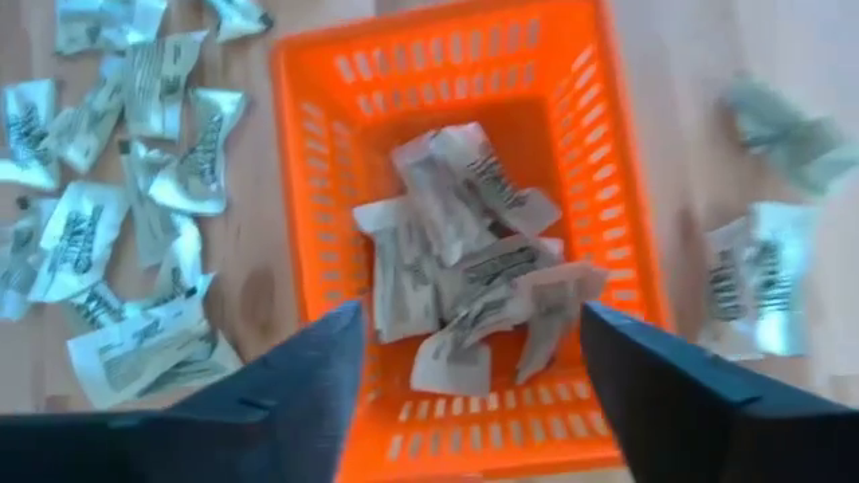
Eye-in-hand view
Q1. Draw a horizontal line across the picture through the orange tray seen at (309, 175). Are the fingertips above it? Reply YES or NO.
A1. NO.

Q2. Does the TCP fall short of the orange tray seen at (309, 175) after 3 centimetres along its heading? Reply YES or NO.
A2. YES.

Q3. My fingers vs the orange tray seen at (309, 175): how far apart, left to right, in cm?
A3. Should be 5.5 centimetres left.

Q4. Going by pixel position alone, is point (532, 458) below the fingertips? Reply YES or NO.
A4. YES.

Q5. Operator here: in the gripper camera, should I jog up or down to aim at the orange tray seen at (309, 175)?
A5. Move the hand up.

